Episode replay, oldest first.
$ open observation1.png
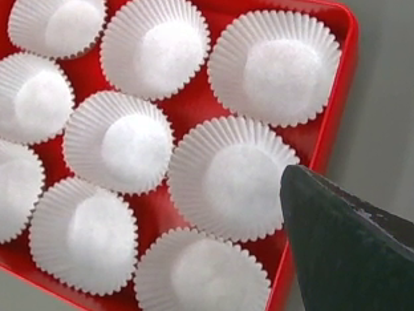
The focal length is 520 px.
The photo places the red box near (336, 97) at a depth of 27.9 cm.
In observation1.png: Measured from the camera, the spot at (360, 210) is 11.3 cm away.
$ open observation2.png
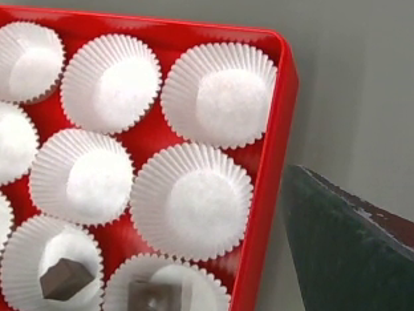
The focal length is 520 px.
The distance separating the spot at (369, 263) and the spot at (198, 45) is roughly 26.2 cm.
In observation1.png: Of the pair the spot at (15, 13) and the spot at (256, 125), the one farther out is the spot at (15, 13).
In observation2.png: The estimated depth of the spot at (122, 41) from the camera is 35.6 cm.
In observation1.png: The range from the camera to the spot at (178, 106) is 34.1 cm.
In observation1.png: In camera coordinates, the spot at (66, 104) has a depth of 34.5 cm.
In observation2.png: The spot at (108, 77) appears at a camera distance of 36.5 cm.
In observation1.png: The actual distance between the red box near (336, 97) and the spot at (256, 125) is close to 5.2 cm.
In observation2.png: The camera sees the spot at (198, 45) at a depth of 34.3 cm.
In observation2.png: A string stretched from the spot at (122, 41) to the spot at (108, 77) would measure 2.8 cm.
